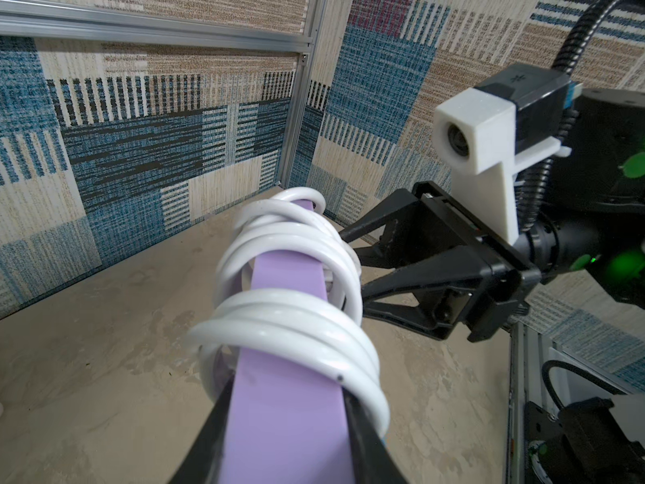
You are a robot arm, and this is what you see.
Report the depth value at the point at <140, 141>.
438 mm or so.

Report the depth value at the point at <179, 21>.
374 mm or so.

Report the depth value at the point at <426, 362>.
555 mm or so.

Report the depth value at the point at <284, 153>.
845 mm or so.

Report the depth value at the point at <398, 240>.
224 mm or so.

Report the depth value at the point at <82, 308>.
406 mm or so.

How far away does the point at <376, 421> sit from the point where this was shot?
Maybe 85 mm.

